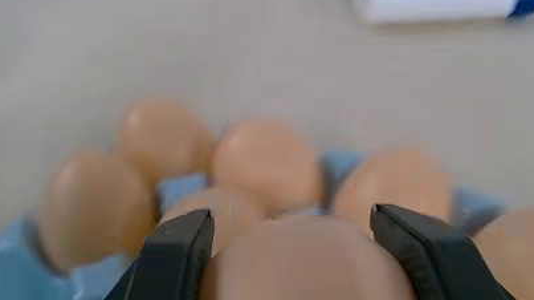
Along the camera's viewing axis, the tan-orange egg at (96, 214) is 19 cm out.
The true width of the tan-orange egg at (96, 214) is 4 cm.
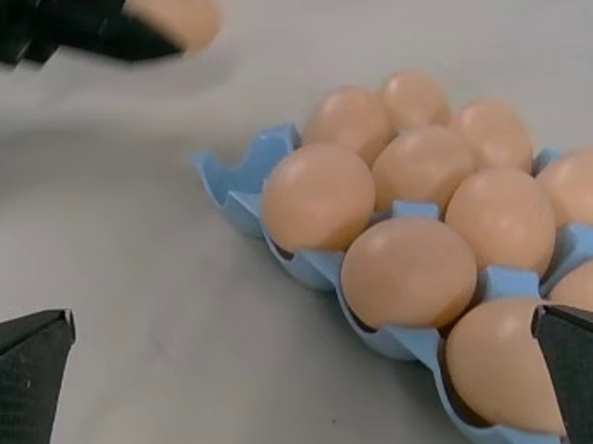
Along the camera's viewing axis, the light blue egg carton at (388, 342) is 24 cm out.
